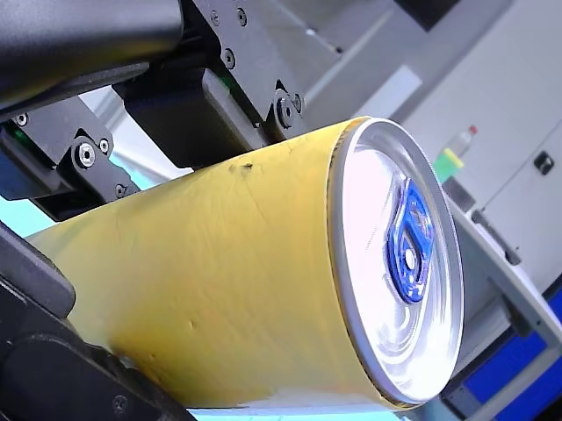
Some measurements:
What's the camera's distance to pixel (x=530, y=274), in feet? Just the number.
6.8
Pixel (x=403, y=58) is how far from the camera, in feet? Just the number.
7.1
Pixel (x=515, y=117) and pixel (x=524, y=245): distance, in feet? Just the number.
1.6
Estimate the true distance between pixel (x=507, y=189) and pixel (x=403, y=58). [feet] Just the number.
2.2
